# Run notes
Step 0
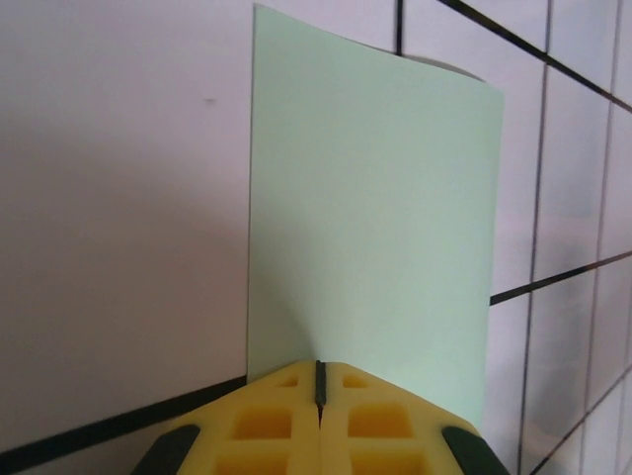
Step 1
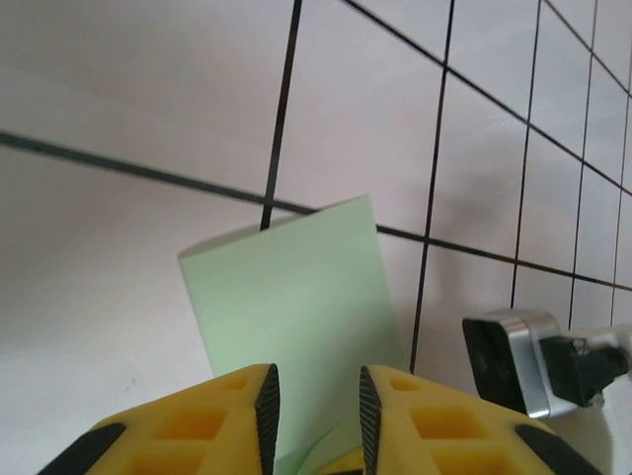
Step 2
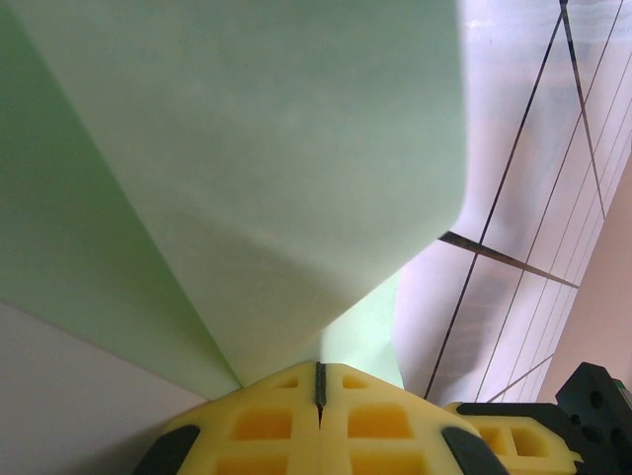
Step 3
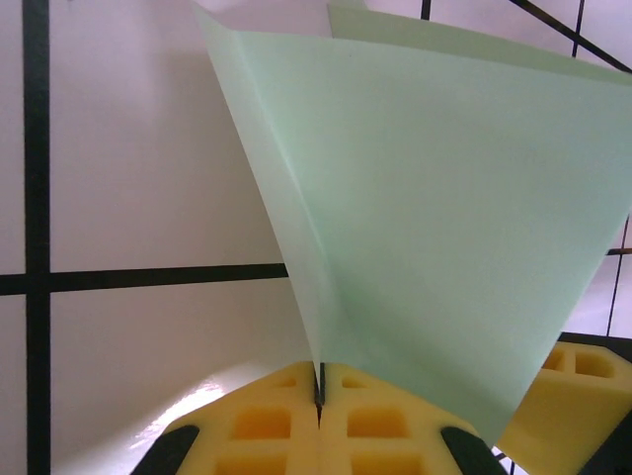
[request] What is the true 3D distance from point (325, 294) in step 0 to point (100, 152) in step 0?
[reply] approximately 56 mm
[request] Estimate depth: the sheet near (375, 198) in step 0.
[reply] approximately 103 mm
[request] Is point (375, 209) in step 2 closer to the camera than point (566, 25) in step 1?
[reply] yep
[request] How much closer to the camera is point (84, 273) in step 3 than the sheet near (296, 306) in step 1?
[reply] 85 mm
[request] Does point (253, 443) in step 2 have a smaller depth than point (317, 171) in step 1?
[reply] yep
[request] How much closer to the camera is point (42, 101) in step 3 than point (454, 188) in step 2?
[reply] 53 mm
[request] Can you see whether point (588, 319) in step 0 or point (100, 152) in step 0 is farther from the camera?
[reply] point (588, 319) in step 0
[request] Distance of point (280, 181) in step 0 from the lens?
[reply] approximately 84 mm
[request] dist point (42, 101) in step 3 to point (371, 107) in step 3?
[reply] approximately 69 mm
